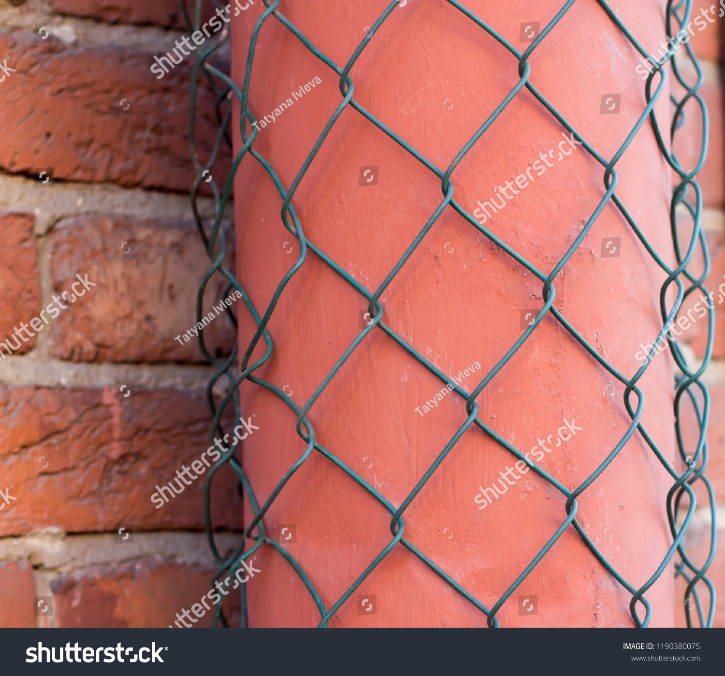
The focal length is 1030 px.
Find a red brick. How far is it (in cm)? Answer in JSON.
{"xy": [136, 596], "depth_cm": 46.5}
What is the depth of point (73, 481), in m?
0.459
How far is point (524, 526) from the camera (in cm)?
37.9
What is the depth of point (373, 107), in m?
0.386
